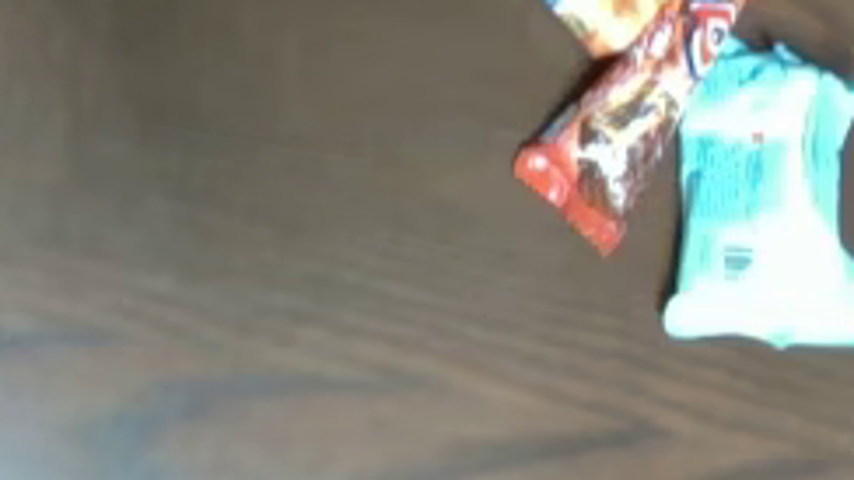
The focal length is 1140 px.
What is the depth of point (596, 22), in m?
0.443
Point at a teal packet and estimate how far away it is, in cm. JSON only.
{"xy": [771, 285], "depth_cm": 43.2}
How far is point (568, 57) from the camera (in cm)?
46.3
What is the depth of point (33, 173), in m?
0.405
